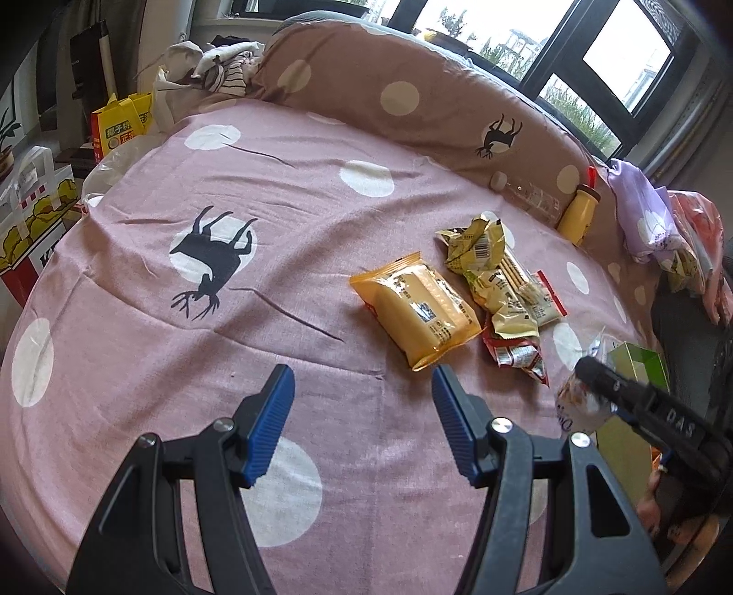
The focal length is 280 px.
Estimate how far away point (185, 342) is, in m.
0.142
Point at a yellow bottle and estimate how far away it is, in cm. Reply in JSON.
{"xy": [576, 219], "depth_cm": 46.4}
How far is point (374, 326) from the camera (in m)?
0.207
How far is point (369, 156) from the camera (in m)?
0.339
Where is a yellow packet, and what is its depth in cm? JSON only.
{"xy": [423, 315], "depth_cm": 19.4}
